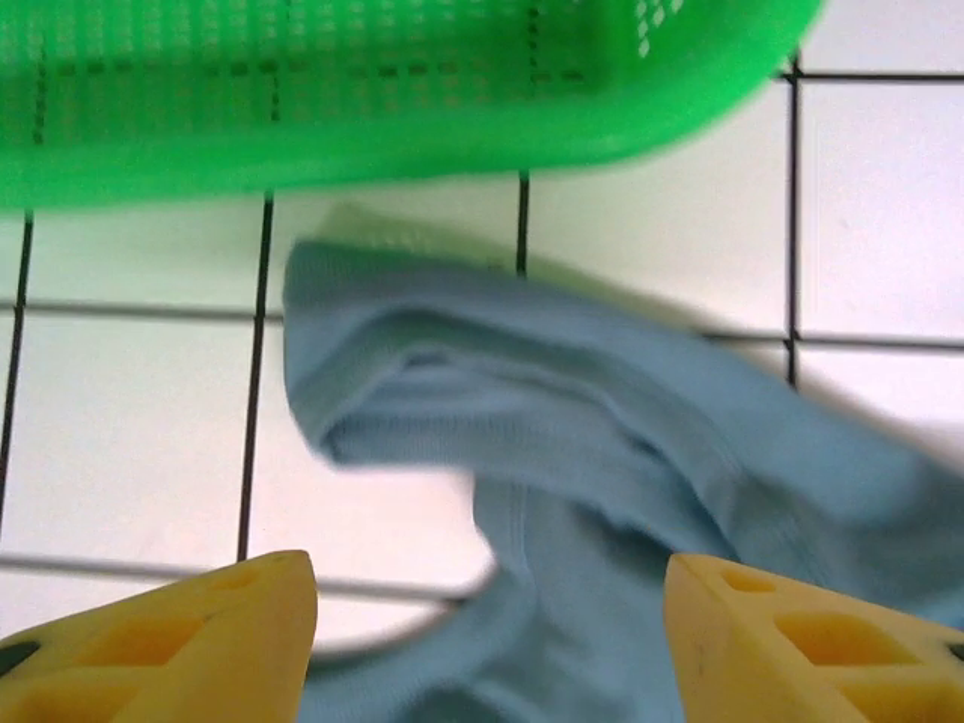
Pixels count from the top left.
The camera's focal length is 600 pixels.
Give me the fingertip distance to the teal cloth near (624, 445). (in cm) Reply in plain English.
Distance is 12.1 centimetres.
